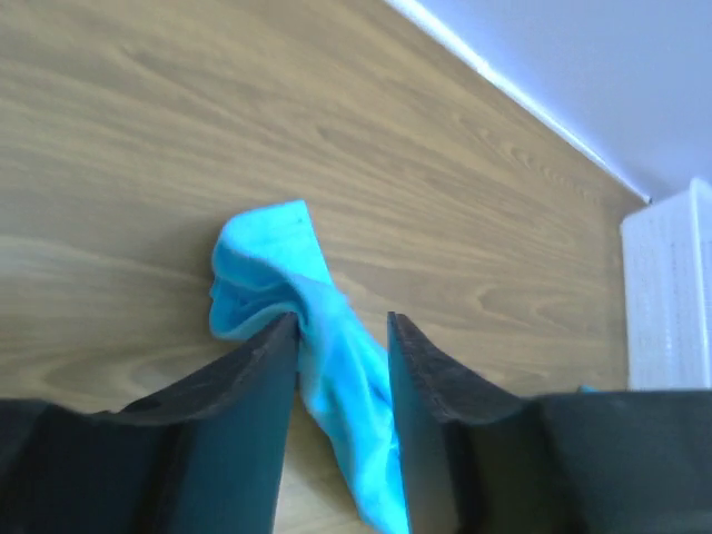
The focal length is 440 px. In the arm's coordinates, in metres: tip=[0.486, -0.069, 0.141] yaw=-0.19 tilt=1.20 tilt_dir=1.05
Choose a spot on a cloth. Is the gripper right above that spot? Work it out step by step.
Cloth: pixel (270, 269)
Spot straight below the gripper: (214, 334)
Error right in the picture ≈ 0.017 m
Error up in the picture ≈ 0.033 m
Picture right, in the arm's axes = (cos(yaw), sin(yaw)) = (cos(-0.19), sin(-0.19)) = (0.982, -0.189)
Picture up, in the arm's axes = (-sin(yaw), cos(yaw)) = (0.189, 0.982)
Move = error right × picture right + error up × picture up = 0.017 × (0.982, -0.189) + 0.033 × (0.189, 0.982) = (0.023, 0.029) m
Target = tip + move = (0.486, -0.069) + (0.023, 0.029) = (0.509, -0.040) m
Length of the move = √(0.023² + 0.029²) = 0.037 m
Lined up (within 0.02 m)? 0.037 ≥ 0.02, so no
